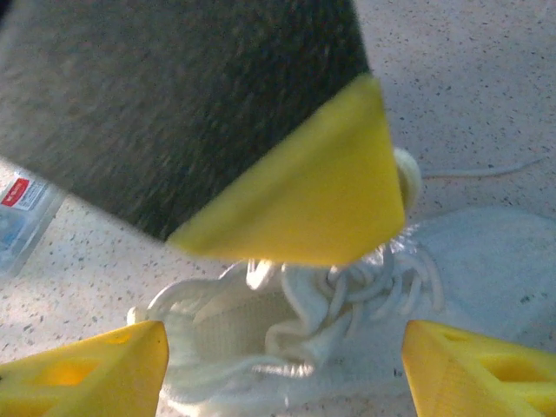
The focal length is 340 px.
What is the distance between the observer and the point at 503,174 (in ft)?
0.796

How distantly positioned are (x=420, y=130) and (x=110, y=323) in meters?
0.266

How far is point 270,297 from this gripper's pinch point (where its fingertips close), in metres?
0.066

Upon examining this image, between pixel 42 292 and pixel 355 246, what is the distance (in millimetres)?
260

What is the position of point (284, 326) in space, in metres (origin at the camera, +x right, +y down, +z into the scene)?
(0.002, 0.051, 0.151)

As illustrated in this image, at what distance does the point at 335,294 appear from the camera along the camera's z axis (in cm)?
15.2

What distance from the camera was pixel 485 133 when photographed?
0.260 m

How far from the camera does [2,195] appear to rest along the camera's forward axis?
0.261 metres

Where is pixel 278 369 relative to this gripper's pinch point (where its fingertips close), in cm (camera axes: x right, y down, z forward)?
(-0.2, 3.7, 6.1)

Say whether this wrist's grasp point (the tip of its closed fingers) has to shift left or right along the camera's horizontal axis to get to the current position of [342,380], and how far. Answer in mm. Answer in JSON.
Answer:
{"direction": "right", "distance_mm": 30}

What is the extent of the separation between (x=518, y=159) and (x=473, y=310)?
5.22 inches

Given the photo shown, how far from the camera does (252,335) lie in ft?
0.513

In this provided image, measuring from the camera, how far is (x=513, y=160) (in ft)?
0.809

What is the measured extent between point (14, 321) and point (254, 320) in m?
0.188

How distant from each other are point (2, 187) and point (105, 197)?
316 millimetres

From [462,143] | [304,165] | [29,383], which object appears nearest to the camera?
[304,165]

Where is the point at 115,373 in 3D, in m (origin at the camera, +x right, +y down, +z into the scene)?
(-0.033, 0.033, 0.068)

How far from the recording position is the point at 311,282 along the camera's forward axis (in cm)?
15.0

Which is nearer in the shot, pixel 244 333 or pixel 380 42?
pixel 244 333

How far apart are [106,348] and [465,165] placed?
25.6cm

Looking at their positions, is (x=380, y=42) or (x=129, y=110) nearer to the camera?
(x=129, y=110)

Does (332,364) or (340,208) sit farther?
(332,364)

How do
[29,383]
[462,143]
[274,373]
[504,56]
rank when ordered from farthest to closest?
[504,56] > [462,143] > [274,373] > [29,383]

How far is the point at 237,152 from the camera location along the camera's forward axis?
0.134 feet

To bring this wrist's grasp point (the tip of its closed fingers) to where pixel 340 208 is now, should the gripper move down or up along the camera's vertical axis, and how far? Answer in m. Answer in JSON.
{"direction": "up", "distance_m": 0.035}

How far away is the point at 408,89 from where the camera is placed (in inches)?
11.29

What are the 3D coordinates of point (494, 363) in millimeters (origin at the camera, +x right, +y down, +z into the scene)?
(46, 32, 72)
